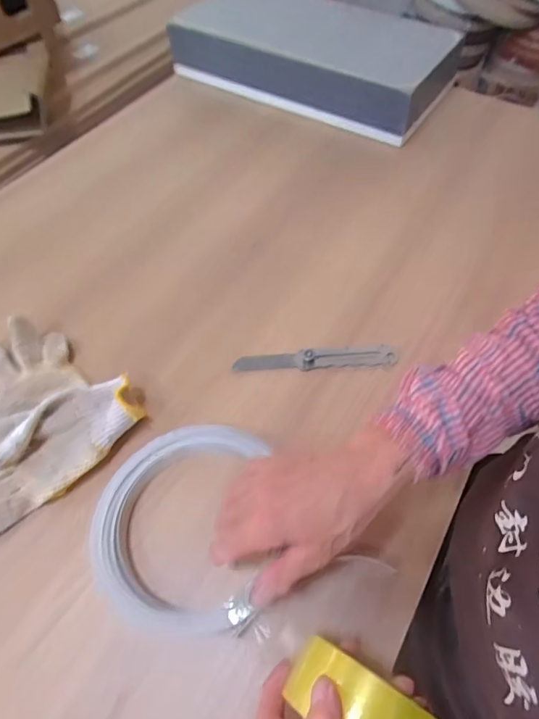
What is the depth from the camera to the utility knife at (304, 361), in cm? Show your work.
Edges: (233, 363), (397, 358)
True size parallel to the image plane ≈ 19.9 cm
Size in the image = √((397 - 233)² + (363 - 358)²) = 164 px
Focal length ≈ 440 px
Depth = focal length · true size / size in the image = 440 · 19.9 / 164 = 53.4 cm
